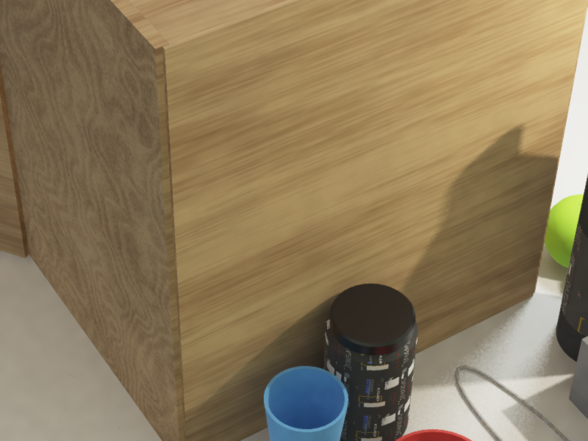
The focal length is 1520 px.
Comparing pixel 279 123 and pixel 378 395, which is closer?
pixel 279 123

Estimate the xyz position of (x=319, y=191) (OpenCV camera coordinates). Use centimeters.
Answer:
(2.1, -2.4, 123.2)

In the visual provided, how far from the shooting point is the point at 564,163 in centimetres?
167.3

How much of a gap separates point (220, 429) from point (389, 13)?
429 millimetres

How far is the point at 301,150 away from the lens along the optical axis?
1188 mm

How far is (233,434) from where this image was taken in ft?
4.528

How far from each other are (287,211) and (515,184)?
0.264 metres

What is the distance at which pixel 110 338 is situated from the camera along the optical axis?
1412 millimetres

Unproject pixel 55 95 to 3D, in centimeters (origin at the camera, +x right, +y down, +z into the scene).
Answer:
(-20.0, -10.5, 127.7)

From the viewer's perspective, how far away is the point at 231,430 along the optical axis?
1.374 meters

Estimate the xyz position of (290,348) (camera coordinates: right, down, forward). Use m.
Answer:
(-0.003, 0.114, 1.347)

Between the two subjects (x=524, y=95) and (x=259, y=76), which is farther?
(x=524, y=95)

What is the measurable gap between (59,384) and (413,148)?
422 millimetres

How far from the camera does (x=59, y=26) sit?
3.932ft

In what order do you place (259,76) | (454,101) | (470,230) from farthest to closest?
(470,230) > (454,101) > (259,76)

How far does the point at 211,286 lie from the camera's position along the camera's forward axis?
1.230m

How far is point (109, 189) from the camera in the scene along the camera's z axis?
1247 millimetres

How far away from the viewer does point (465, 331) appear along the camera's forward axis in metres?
1.494

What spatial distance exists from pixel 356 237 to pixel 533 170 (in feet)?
0.649

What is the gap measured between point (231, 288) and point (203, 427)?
0.542 ft

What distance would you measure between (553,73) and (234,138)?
12.88 inches

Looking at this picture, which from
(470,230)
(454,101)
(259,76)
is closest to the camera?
(259,76)
